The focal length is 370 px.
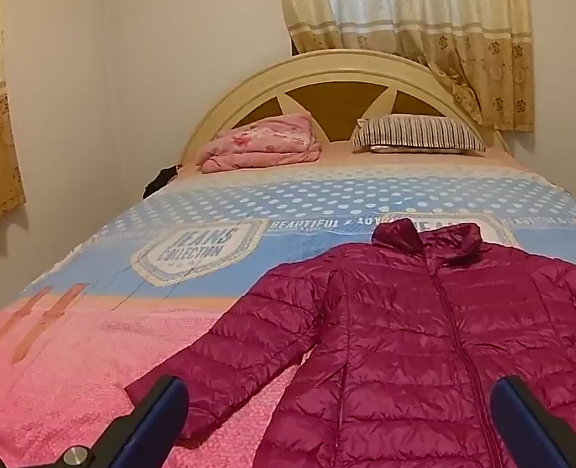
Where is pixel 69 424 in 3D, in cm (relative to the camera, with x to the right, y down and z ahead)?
(-29.9, 23.5, 37.1)

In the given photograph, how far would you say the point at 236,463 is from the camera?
323 millimetres

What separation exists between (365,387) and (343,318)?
0.369 ft

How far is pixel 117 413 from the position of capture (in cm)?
39.0

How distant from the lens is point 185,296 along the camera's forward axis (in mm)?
655

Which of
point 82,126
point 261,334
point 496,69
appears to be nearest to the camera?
point 261,334

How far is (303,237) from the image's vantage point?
833 millimetres

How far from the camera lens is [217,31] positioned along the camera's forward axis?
6.358 ft

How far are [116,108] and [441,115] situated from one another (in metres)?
2.057

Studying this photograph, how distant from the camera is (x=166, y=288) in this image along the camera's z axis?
0.691 meters

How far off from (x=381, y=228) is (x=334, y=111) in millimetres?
1429

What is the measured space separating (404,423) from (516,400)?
0.933ft

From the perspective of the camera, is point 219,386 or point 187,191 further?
point 187,191

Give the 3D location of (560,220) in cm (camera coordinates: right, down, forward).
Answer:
(72.5, -5.6, 78.8)

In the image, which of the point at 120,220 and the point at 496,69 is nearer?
the point at 120,220

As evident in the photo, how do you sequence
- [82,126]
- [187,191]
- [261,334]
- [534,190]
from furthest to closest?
[82,126] → [187,191] → [534,190] → [261,334]

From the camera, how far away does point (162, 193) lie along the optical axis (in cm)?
147.7

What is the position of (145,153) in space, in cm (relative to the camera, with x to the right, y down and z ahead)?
(-96.2, -54.5, 228.3)

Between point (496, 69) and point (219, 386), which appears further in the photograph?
point (496, 69)

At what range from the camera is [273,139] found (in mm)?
1658

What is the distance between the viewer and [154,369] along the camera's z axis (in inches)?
17.71

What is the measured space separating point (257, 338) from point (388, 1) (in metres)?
1.946

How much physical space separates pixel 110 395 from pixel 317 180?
1044mm
